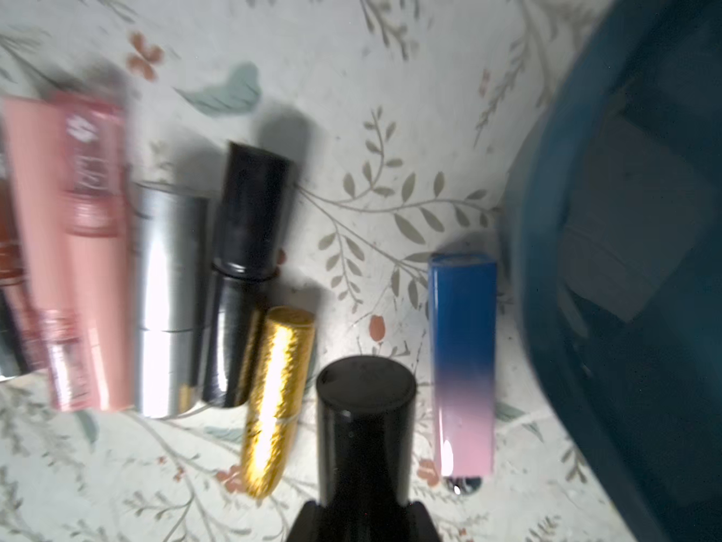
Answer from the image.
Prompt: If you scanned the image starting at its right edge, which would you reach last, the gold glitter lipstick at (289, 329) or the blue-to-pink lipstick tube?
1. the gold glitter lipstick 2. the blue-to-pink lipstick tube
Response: 1

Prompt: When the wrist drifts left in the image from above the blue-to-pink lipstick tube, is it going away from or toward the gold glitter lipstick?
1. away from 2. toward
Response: 2

